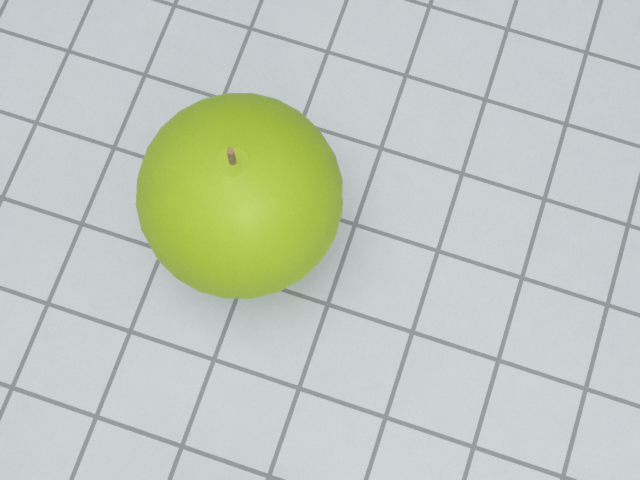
> How far is it from the point at column 206, row 178 over to the point at column 398, row 445, in metres? Just the number.
0.127
> What's the straight distance from the point at column 265, row 111 over to the point at column 531, row 81, in metres? Just the number.
0.133
> Give me the depth of the point at column 265, row 111. Report lengths in metres. Just the number.
0.352
> Please report the distance between the lens and the point at column 531, row 81. Report lengths in metres. Just the number.
0.426
